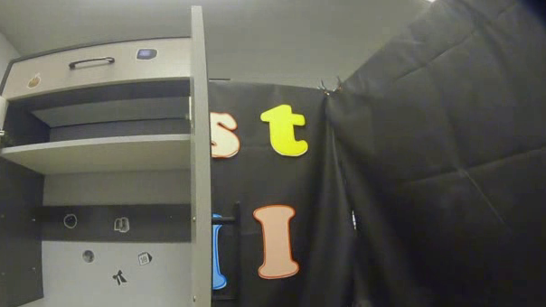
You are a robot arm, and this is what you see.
### Guess how far the surface at column 218, row 135 is from the lens.
68.8cm

### Which is the more faraway one, the surface at column 292, row 180 or the surface at column 127, row 302?
the surface at column 292, row 180

### Work out how far the surface at column 15, row 162 is from the camera's viewpoint.
38.0cm

